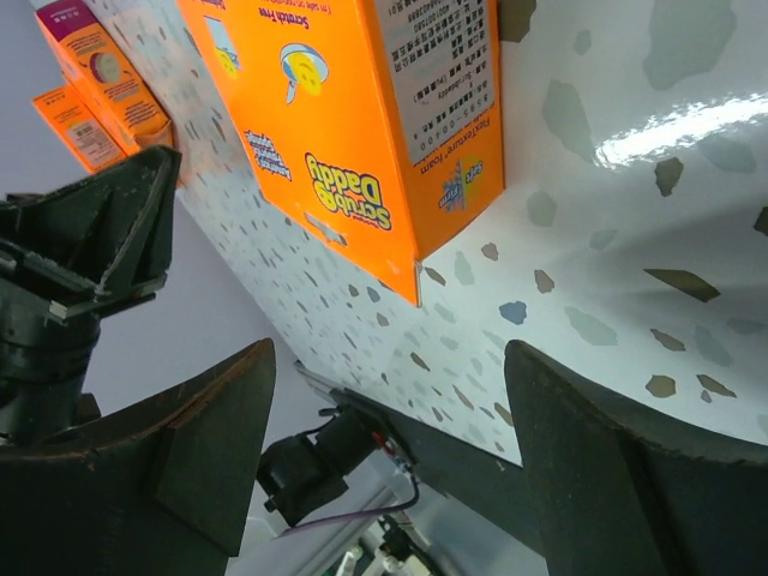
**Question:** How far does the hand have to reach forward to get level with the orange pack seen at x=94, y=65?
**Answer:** Around 34cm forward.

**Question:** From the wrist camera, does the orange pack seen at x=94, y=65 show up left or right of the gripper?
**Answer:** Confirmed: left.

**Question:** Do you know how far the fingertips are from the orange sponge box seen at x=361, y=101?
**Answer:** Around 8cm, I'd say.

